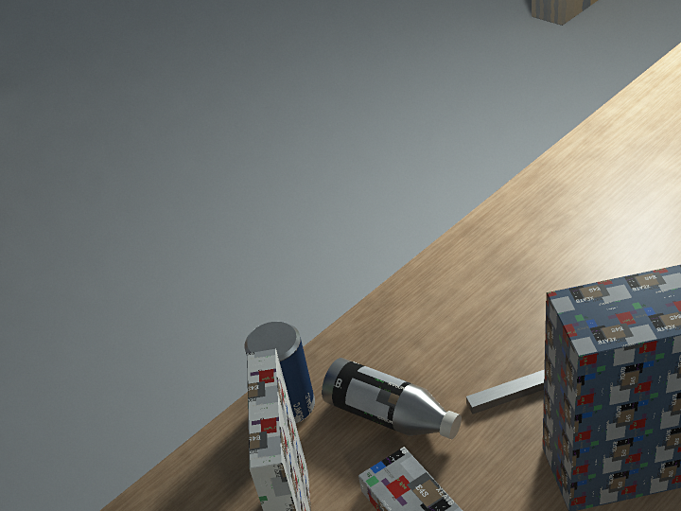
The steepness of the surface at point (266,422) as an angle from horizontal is 0 degrees.
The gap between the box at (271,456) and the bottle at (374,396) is 8.3 cm.
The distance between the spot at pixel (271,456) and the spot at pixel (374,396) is 26.2 cm.
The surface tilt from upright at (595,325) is 90 degrees.
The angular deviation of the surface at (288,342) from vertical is 89 degrees.
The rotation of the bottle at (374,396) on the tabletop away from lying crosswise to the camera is 32 degrees.
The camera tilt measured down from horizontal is 41 degrees.
